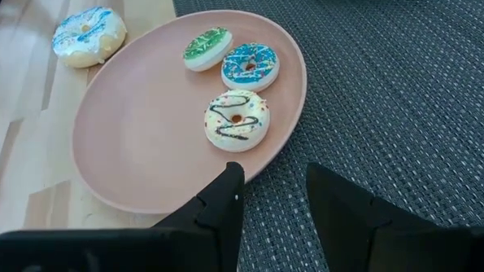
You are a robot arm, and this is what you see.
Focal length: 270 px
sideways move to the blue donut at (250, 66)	left: 0.5 inches
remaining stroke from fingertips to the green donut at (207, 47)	5.3 inches
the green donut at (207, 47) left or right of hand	left
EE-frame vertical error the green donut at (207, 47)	up: 1.6 inches
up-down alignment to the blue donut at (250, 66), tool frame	up: 1.0 inches
